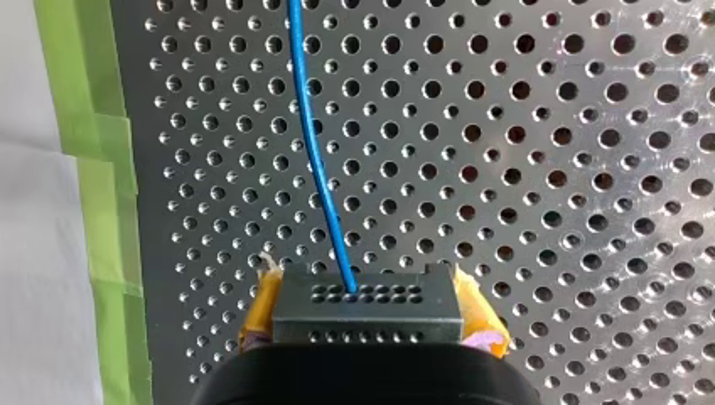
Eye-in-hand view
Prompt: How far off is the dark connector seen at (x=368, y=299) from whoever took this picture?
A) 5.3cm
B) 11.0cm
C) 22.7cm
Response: B) 11.0cm

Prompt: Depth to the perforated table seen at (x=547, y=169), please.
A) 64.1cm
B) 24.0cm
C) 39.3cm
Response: B) 24.0cm

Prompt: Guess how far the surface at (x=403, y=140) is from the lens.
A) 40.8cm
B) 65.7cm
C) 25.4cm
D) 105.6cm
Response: C) 25.4cm

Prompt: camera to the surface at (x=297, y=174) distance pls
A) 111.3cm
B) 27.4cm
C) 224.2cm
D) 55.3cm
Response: B) 27.4cm

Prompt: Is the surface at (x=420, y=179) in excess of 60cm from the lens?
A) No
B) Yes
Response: A) No

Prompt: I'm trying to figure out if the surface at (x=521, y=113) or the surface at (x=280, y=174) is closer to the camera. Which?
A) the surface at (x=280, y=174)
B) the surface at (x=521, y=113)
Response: B) the surface at (x=521, y=113)

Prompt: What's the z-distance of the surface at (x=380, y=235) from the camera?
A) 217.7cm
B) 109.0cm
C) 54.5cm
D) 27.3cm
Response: D) 27.3cm

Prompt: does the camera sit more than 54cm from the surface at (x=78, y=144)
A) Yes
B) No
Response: B) No

